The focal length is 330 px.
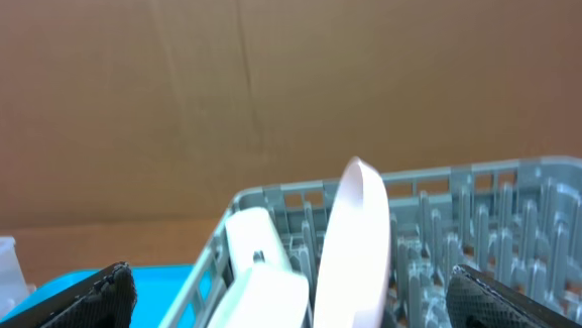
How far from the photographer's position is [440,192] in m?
0.488

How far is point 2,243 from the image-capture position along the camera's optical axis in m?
0.469

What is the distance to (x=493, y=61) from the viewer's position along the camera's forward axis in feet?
1.703

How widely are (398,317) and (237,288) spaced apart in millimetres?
183

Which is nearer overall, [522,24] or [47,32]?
[522,24]

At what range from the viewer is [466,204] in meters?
0.470

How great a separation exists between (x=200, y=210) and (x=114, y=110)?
26.6 centimetres

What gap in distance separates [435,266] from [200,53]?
0.504 meters

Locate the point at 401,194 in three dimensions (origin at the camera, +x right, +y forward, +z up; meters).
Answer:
(0.173, 0.509, -0.047)

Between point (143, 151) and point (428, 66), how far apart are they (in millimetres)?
563

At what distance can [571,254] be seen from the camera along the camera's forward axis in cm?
38.6

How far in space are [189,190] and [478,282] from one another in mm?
659

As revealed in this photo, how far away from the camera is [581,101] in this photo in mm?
520

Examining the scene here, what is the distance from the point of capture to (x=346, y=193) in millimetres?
327

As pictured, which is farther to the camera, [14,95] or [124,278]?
[14,95]

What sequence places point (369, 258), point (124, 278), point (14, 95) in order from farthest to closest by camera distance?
1. point (14, 95)
2. point (369, 258)
3. point (124, 278)

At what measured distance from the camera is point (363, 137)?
59.1 centimetres

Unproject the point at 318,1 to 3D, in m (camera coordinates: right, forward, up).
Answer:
(0.044, 0.526, 0.263)

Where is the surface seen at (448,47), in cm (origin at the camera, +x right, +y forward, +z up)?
(25.3, 52.2, 18.6)

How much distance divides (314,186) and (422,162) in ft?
0.731

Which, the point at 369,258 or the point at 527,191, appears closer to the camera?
the point at 369,258

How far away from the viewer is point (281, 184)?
2.128ft

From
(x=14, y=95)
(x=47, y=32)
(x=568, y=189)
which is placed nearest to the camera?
(x=568, y=189)
